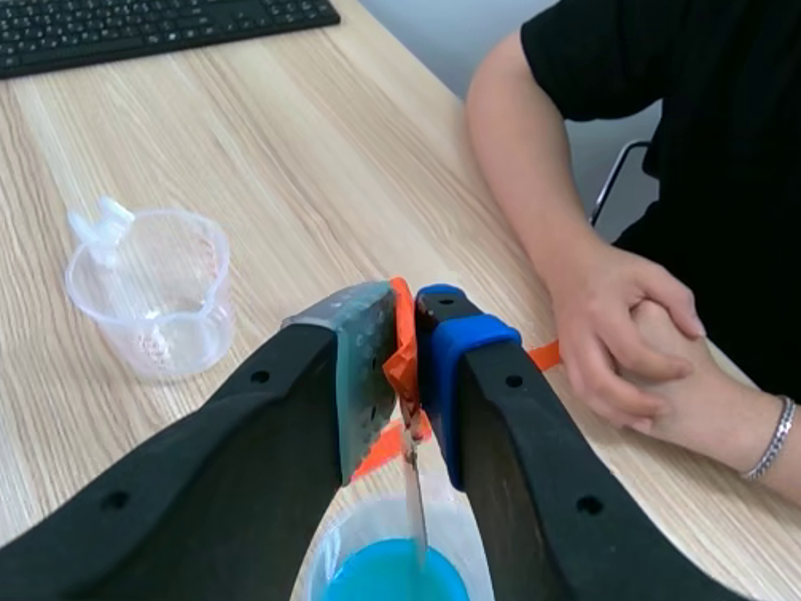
Wiping the photo from its left edge toward its right edge, which gets reached sooner, the cup near <147, 271> or the blue liquid near <378, 592>?
the cup

Which arrow key, left or right, moves a cursor on this image from the blue liquid near <378, 592> toward the cup near <147, 271>?
left

